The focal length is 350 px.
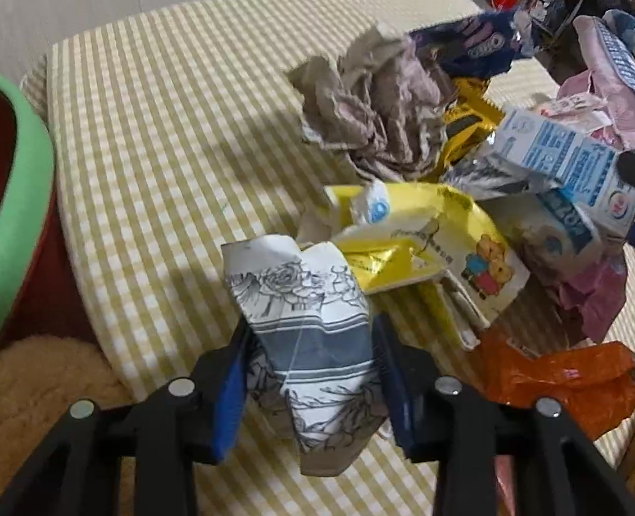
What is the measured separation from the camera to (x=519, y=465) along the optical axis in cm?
6.1

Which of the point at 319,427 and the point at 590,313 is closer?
the point at 319,427

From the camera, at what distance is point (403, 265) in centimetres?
15.5

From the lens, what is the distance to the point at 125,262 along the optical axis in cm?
14.7

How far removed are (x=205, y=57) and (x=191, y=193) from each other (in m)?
0.120

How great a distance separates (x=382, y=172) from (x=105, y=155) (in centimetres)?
15.2

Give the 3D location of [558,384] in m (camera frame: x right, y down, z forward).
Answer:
(0.124, 0.068, 0.139)

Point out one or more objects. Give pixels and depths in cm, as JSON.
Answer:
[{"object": "crumpled grey-and-white floral paper wrapper", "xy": [305, 331], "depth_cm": 10.0}, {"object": "checked woven cloth", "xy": [162, 118], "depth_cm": 18.4}]

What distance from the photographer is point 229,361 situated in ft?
0.296

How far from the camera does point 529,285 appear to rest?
0.664 feet

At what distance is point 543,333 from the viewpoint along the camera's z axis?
7.53 inches

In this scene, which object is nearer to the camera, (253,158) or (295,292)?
(295,292)

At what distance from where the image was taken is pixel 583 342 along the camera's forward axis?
0.199 meters

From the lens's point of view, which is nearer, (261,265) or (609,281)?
(261,265)

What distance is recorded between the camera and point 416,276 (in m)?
0.155

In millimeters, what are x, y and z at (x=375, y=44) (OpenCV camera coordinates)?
(26, -94, 131)

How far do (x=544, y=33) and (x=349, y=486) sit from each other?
259.6cm

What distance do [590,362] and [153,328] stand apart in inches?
8.77
